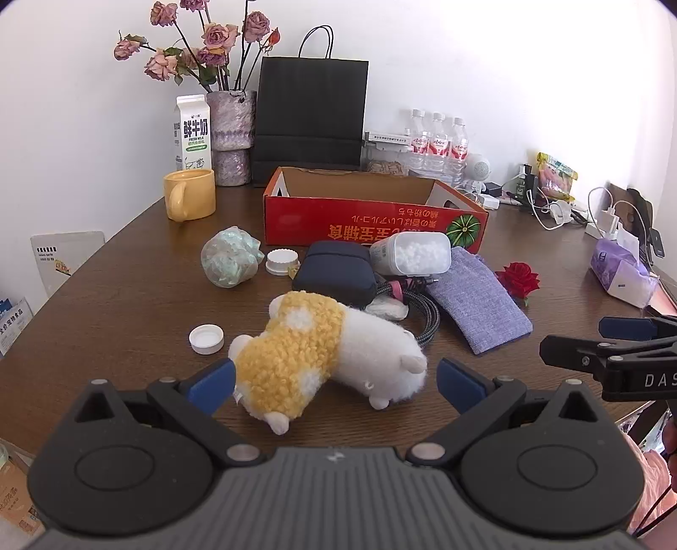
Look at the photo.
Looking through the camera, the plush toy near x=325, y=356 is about 19.9 cm away.
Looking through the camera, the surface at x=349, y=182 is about 61.3 cm away.
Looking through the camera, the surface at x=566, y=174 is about 85.1 cm away.
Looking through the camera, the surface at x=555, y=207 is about 75.6 cm away.
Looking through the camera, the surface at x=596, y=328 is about 31.0 cm away.
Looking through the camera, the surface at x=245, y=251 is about 31.8 cm away.
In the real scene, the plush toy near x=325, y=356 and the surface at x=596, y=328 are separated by 36.8 cm, point to point.
